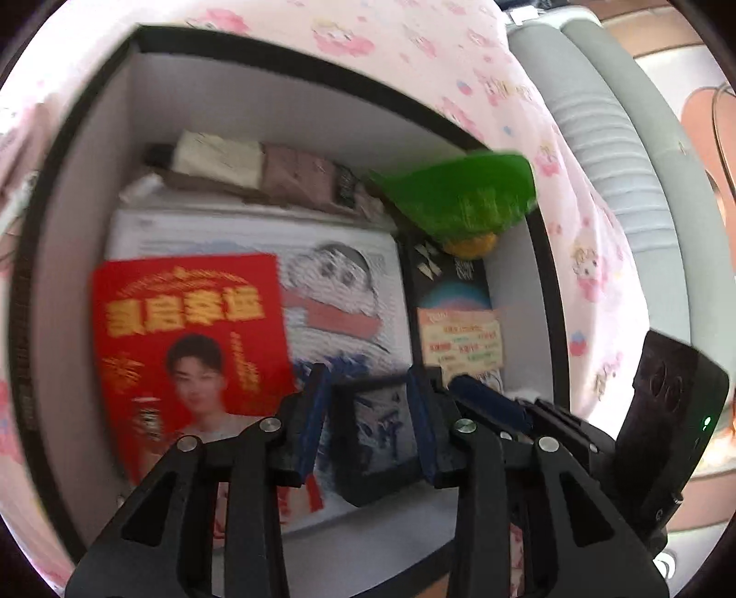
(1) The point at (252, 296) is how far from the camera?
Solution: Roughly 12.3 centimetres.
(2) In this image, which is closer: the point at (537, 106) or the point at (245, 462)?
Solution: The point at (245, 462) is closest.
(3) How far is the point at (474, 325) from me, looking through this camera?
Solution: About 21.4 centimetres.
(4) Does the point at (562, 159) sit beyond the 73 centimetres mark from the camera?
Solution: no
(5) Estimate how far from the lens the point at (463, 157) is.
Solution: It's about 13.9 centimetres away.
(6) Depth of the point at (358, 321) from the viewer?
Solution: The camera is 15.4 centimetres from the point at (358, 321).
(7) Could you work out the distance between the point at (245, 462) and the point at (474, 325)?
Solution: It's about 19.4 centimetres.
